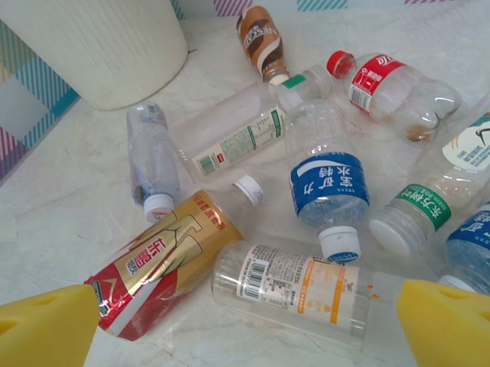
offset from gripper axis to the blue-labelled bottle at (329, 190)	right by 0.07 meters, down by 0.04 meters
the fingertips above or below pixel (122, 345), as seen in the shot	above
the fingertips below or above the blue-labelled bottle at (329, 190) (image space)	below
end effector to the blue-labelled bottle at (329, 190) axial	0.15 meters
